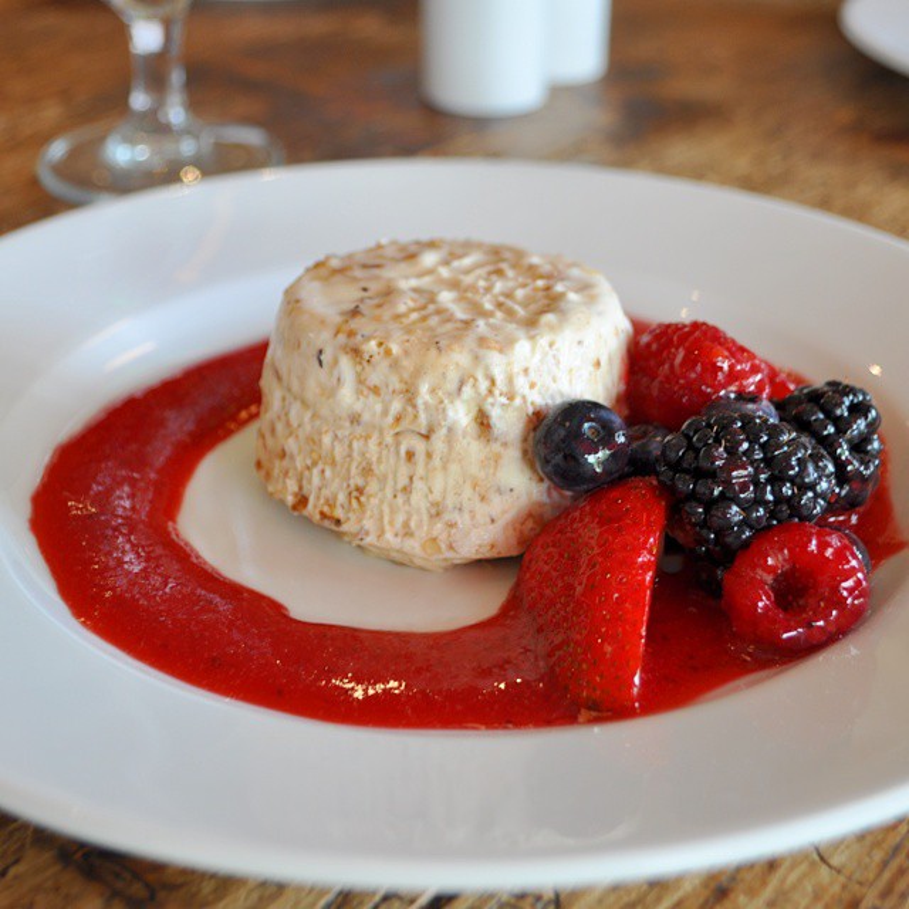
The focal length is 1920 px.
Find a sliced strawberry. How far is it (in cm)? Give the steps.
Position in the image: (597, 591)
Endpoints: (583, 708), (611, 486)
Size in the image = sqrt((611 - 583)^2 + (708 - 486)^2) = 224 px
True size ≈ 3.6 cm
Distance = focal length * true size / size in the image = 1920 * 3.6 / 224 = 30.9 cm
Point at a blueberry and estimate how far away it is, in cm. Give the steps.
Position in the image: (581, 446)
Endpoints: (534, 455), (627, 438)
Size in the image = sqrt((627 - 534)^2 + (455 - 438)^2) = 95 px
True size ≈ 1.6 cm
Distance = focal length * true size / size in the image = 1920 * 1.6 / 95 = 32.3 cm
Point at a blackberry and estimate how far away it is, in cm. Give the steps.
Position in the image: (742, 480)
Endpoints: (663, 485), (833, 466)
Size in the image = sqrt((833 - 663)^2 + (485 - 466)^2) = 171 px
True size ≈ 2.9 cm
Distance = focal length * true size / size in the image = 1920 * 2.9 / 171 = 32.6 cm
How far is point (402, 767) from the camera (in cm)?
27.3
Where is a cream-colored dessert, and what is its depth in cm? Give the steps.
Position in the image: (431, 394)
Endpoints: (269, 490), (607, 283)
Size in the image = sqrt((607 - 269)^2 + (490 - 283)^2) = 396 px
True size ≈ 7.1 cm
Distance = focal length * true size / size in the image = 1920 * 7.1 / 396 = 34.4 cm
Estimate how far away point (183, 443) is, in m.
0.378
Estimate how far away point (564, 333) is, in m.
0.344
